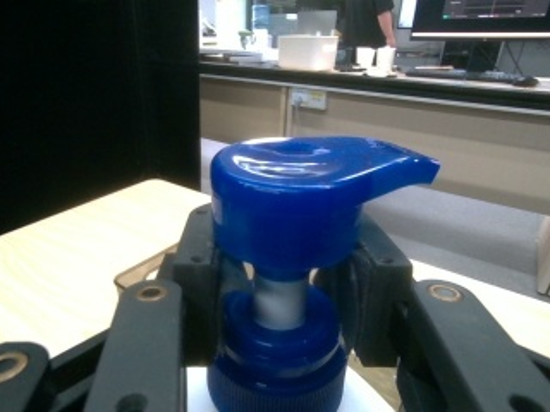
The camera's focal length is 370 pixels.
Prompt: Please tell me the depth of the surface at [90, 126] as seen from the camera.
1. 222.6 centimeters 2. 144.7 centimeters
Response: 2

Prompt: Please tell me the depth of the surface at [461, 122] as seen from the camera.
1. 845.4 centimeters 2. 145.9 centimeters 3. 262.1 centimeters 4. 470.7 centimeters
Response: 2

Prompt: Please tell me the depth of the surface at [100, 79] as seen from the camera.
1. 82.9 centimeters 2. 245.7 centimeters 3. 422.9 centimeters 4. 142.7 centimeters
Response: 4

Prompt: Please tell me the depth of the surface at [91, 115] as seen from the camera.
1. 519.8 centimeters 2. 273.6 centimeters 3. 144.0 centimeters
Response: 3

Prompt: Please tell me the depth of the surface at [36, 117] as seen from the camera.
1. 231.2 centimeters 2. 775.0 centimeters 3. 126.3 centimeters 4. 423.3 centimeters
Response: 3

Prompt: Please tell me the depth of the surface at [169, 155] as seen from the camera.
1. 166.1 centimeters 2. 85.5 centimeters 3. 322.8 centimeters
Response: 1

